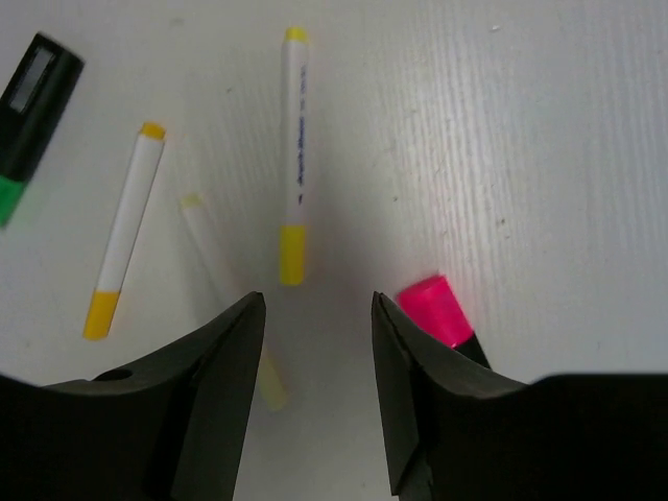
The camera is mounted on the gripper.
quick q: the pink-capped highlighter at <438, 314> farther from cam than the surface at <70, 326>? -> Nope.
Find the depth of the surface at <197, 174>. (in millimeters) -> Around 211 millimeters.
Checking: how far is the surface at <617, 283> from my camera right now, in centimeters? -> Around 20.0 centimeters.
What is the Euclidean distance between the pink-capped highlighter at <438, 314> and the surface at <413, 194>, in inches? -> Around 2.4 inches.
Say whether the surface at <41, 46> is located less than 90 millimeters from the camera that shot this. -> Nope.
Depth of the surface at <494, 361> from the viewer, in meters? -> Around 0.212 meters.
